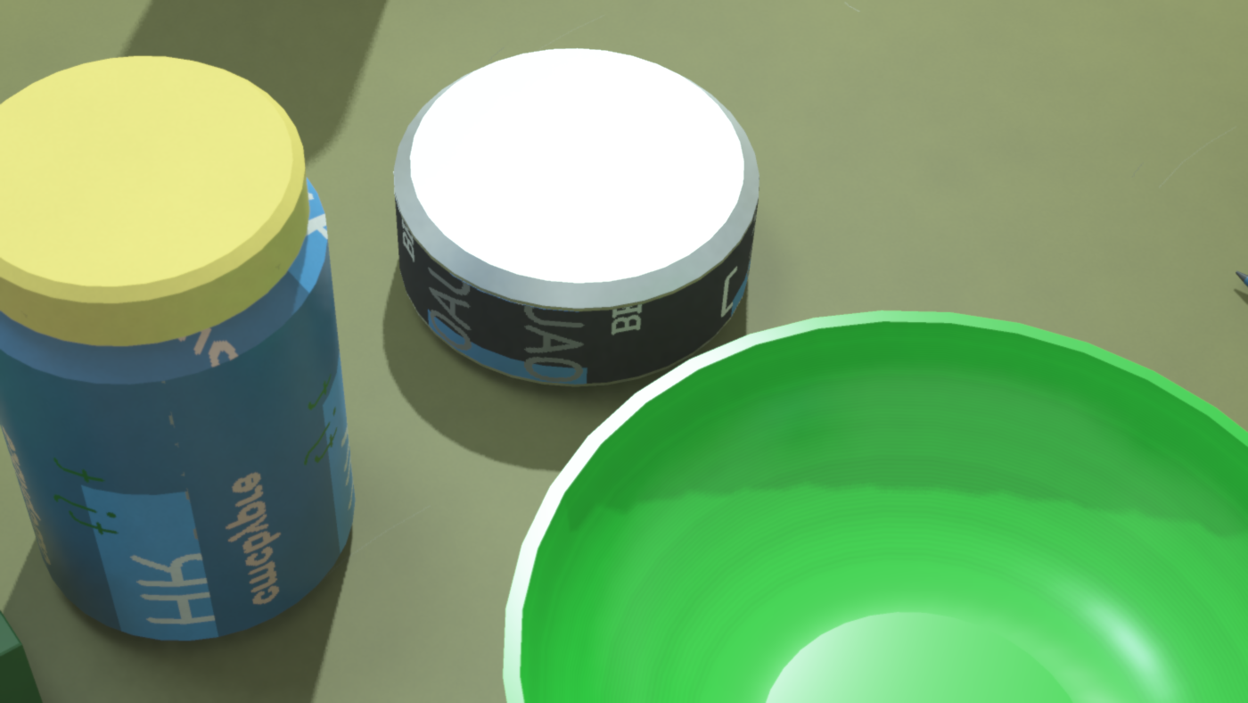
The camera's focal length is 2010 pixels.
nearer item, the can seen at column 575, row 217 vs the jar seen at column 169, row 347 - the jar
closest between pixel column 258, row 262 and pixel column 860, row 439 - pixel column 258, row 262
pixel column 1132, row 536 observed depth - 0.425 m
